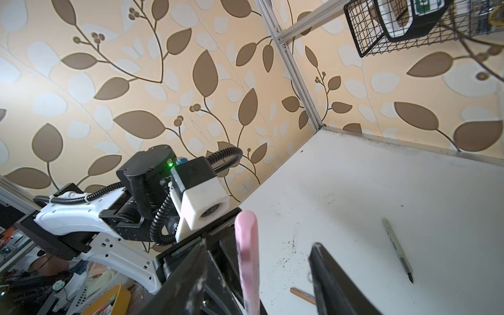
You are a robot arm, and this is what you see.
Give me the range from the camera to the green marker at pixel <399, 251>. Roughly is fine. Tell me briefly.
14 inches or so.

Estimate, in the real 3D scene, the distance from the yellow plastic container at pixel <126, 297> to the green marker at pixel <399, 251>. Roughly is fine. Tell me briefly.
The distance is about 38 inches.

